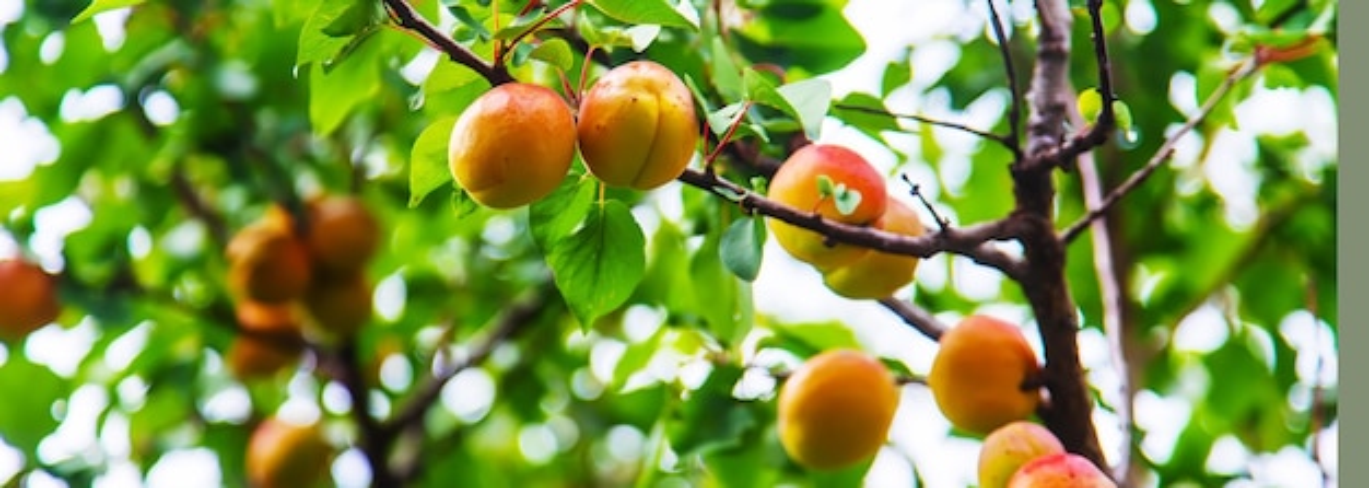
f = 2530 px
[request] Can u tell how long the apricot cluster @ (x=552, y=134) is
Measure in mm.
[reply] 91 millimetres
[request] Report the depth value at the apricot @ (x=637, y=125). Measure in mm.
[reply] 909 millimetres
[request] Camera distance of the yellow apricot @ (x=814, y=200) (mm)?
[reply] 1018 millimetres
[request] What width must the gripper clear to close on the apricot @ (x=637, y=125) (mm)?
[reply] 45 millimetres
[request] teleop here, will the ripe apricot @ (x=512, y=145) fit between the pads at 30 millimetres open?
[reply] no
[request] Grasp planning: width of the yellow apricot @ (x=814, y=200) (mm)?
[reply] 47 millimetres
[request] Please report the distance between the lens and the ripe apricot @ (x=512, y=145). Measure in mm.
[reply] 900 millimetres
